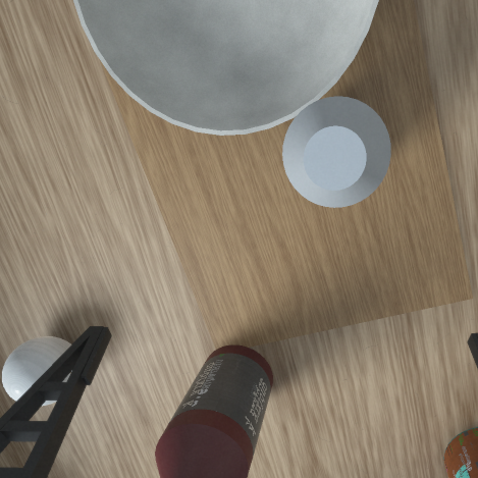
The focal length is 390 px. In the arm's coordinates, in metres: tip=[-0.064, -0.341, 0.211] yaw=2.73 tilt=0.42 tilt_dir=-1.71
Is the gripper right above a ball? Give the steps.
Ball: at (31, 364)
Where the gripper would land: (324, 200)
Gap right in the picture ~ -0.247 m
Gap up in the picture ~ -0.146 m
Picture right, in the arm's axes = (cos(yaw), sin(yaw)) = (cos(2.73), sin(2.73)) = (-0.916, 0.400)
Picture up, in the arm's axes = (-sin(yaw), cos(yaw)) = (-0.400, -0.916)
Move = gap right * picture right + gap up * picture up = -0.247 * (-0.916, 0.400) + (-0.146) * (-0.400, -0.916) = (0.285, 0.035) m
New position = tip + move = (-0.064, -0.341) + (0.285, 0.035) = (0.221, -0.306) m
Distance to move = sqrt(0.285**2 + 0.035**2) = 0.287 m
Lined up (within 0.02 m)? 0.287 >= 0.02, so no
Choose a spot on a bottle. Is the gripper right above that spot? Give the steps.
Bottle: at (336, 152)
Where the gripper would land: (324, 200)
Gap right in the picture ~ 0.010 m
Gap up in the picture ~ 0.045 m
Picture right, in the arm's axes = (cos(yaw), sin(yaw)) = (cos(2.73), sin(2.73)) = (-0.916, 0.400)
Picture up, in the arm's axes = (-sin(yaw), cos(yaw)) = (-0.400, -0.916)
Move = gap right * picture right + gap up * picture up = 0.010 * (-0.916, 0.400) + 0.045 * (-0.400, -0.916) = (-0.027, -0.037) m
New position = tip + move = (-0.064, -0.341) + (-0.027, -0.037) = (-0.091, -0.378) m
Distance to move = sqrt((-0.027)**2 + (-0.037)**2) = 0.046 m
Lined up (within 0.02 m)? 0.046 >= 0.02, so no
